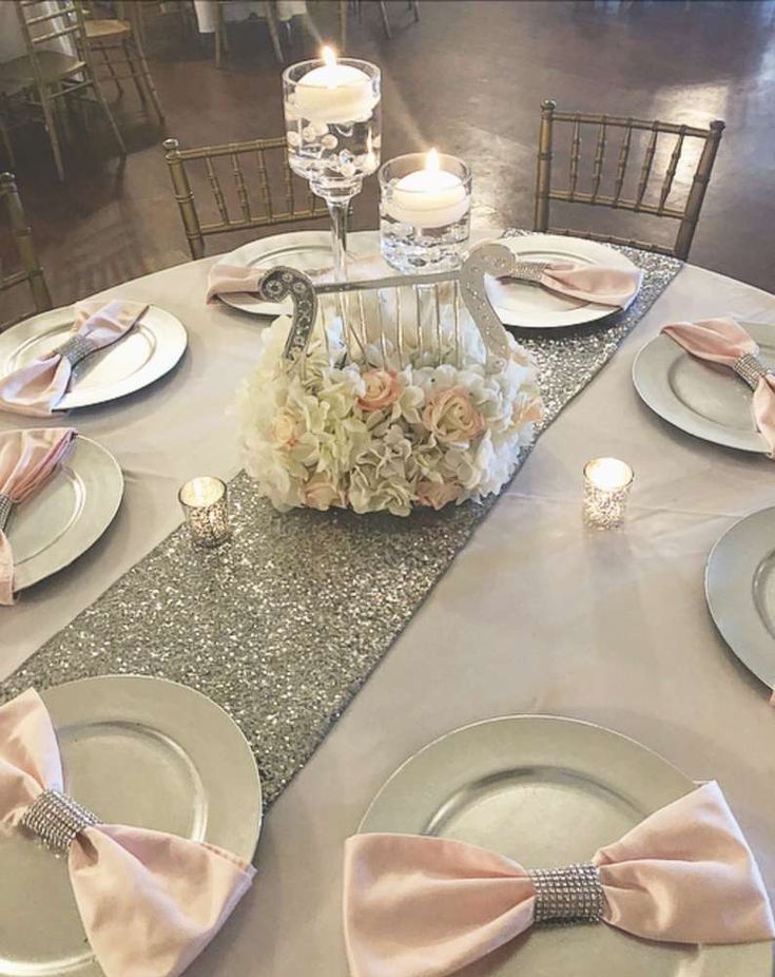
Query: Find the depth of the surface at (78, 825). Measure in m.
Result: ~1.080 m
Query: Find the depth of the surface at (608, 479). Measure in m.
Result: ~1.336 m
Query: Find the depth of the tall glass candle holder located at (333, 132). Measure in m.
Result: ~1.392 m
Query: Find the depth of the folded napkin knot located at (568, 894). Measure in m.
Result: ~1.038 m
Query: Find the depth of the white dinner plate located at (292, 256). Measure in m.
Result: ~1.729 m
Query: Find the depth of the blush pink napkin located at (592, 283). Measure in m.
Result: ~1.598 m
